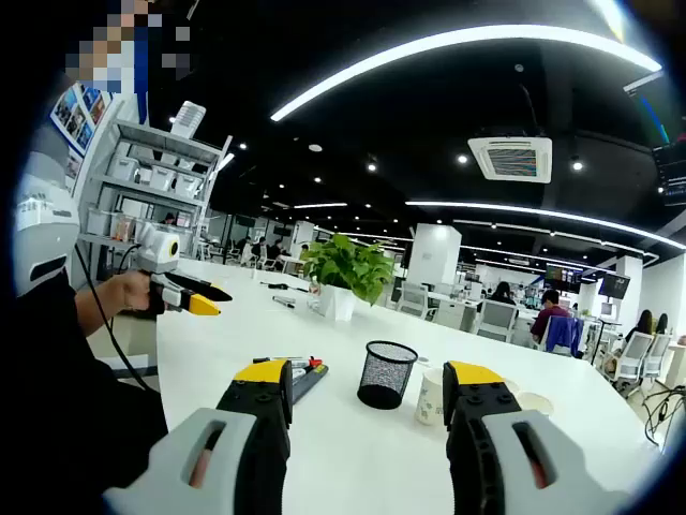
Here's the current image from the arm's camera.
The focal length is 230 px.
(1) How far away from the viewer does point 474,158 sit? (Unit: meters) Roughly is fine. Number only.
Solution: 2.68
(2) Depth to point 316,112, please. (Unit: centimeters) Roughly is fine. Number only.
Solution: 252
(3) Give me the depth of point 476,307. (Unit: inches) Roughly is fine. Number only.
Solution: 113
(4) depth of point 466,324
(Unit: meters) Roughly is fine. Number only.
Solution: 2.99
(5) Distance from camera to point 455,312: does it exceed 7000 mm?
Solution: no
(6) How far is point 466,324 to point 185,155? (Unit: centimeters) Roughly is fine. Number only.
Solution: 439
